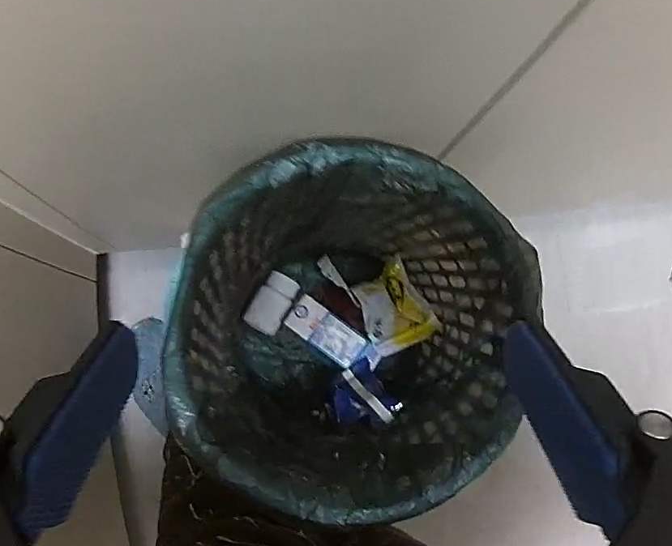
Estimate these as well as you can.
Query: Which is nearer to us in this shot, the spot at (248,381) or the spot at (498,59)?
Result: the spot at (498,59)
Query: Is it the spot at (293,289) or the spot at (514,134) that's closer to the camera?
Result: the spot at (514,134)
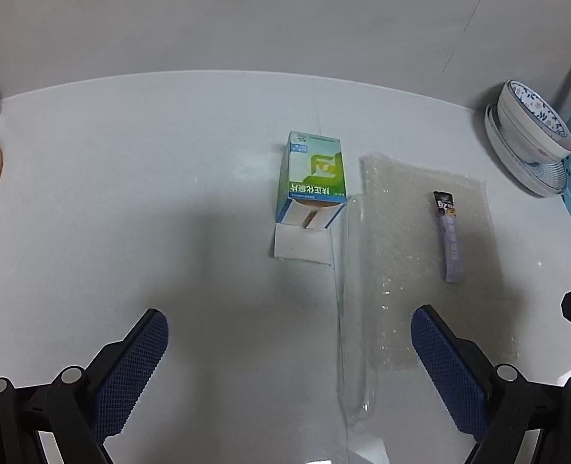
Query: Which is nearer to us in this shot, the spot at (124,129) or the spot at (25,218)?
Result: the spot at (25,218)
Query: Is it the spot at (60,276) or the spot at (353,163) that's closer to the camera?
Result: the spot at (60,276)
